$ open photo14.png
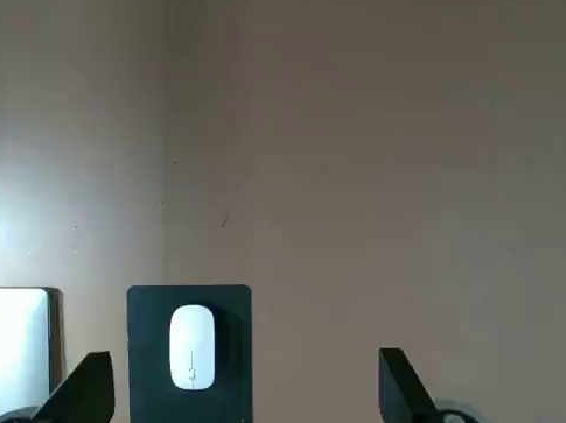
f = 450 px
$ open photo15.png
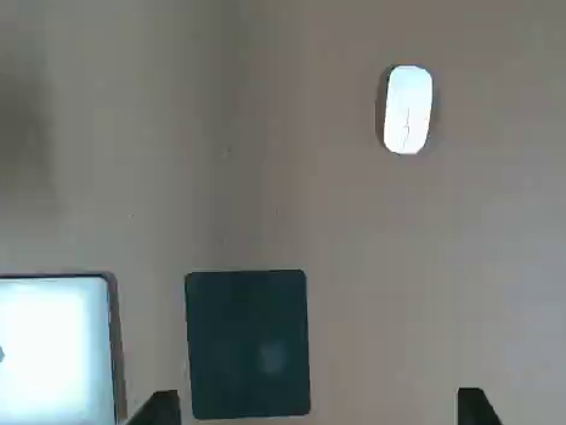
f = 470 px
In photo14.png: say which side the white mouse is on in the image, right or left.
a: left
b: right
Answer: a
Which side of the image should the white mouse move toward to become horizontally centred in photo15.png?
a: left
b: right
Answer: a
